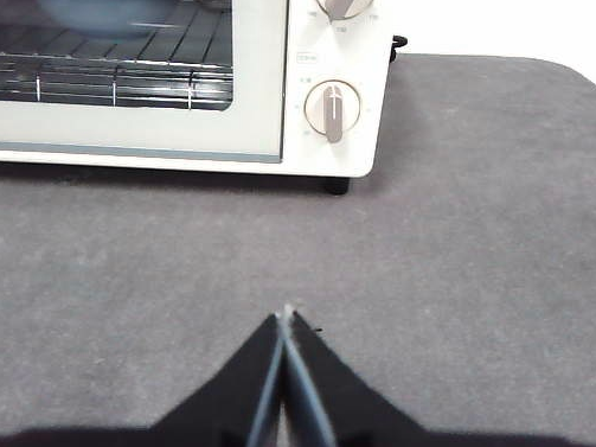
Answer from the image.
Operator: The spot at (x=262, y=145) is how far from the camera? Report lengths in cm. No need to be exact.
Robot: Approx. 37 centimetres
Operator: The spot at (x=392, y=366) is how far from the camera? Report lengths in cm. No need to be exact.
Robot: Approx. 27 centimetres
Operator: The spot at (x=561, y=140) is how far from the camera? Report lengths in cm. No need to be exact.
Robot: Approx. 53 centimetres
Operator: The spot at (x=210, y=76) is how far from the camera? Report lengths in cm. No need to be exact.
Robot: Approx. 34 centimetres
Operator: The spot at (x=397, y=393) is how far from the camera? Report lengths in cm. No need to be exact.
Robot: Approx. 26 centimetres
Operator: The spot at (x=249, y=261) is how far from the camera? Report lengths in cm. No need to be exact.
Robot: Approx. 34 centimetres
